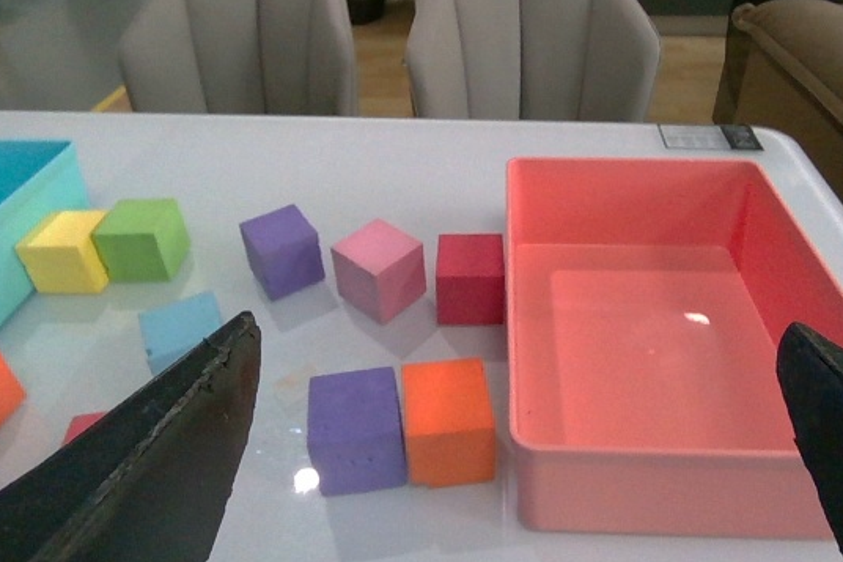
Query: Would you need to slide right to line up with the resting block seen at 353,419?
A. Yes
B. No
Result: B. No
Query: Is the resting block seen at 353,419 higher or lower than the gripper's aim point in the wrist camera, and by what distance?
A. down: 26.6 cm
B. up: 26.6 cm
Result: A. down: 26.6 cm
Query: Would the gripper still be short of the resting block seen at 353,419 after advancing 10 cm in the direction it points?
A. No
B. Yes
Result: B. Yes
